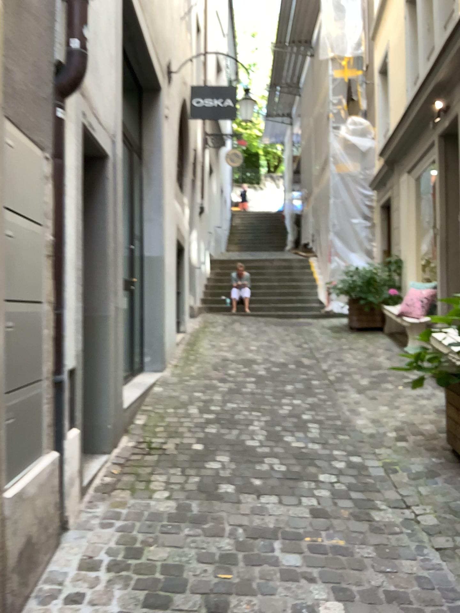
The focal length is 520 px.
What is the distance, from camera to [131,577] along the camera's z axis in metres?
2.04

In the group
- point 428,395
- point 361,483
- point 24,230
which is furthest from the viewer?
point 428,395

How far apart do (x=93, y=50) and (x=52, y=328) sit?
1.98 metres

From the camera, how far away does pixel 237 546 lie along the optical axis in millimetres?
2297

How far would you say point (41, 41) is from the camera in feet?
7.00

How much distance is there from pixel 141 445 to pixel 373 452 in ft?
5.09

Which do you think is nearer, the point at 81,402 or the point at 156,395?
the point at 81,402

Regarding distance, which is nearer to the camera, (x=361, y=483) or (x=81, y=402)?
(x=361, y=483)

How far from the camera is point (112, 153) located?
11.4 ft

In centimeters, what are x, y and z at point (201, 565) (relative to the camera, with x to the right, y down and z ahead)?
(-12, 108, 214)

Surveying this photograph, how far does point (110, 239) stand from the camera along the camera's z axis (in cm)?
353

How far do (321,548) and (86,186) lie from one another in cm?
253

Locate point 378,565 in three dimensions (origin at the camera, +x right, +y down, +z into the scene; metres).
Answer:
(0.63, 1.11, 2.20)

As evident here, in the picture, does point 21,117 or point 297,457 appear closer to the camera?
point 21,117

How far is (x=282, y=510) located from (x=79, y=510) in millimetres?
1015

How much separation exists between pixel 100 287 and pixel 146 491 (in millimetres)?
1351

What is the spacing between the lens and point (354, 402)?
455 cm

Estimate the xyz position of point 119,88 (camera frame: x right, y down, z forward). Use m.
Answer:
(-0.78, -1.51, 3.61)

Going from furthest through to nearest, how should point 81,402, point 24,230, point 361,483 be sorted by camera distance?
point 81,402 > point 361,483 > point 24,230

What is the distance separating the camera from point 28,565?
75.1 inches

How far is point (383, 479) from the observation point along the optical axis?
9.96ft

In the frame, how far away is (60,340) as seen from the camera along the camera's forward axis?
234cm

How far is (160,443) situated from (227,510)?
3.31ft
